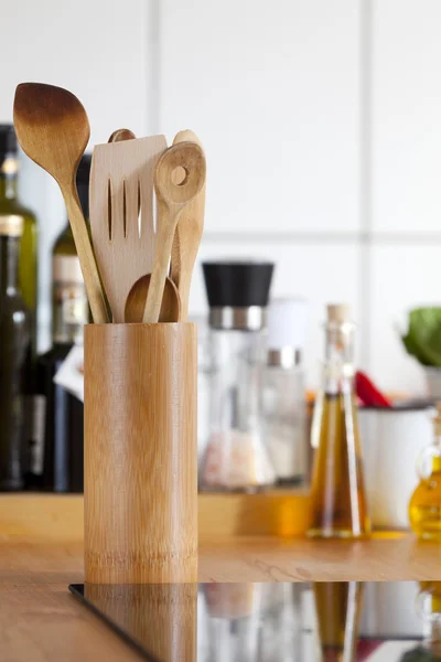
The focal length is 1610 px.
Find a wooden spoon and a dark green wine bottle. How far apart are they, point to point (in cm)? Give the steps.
Wooden spoon: pixel (60, 158), depth ≈ 113.9 cm
Dark green wine bottle: pixel (52, 360), depth ≈ 145.7 cm
Difference across the image ≈ 15.3 cm
Depth difference = 145.7 - 113.9 = 31.8 cm
Total distance = √(difference across the image² + depth difference²) = √(15.3² + 31.8²) = 35.3 cm
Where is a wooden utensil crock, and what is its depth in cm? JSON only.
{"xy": [141, 454], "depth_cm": 111.5}
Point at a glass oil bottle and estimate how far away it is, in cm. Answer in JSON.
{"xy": [339, 439], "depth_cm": 140.0}
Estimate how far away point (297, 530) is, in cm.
140.5
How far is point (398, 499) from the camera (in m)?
1.440
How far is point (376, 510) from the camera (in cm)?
144.6
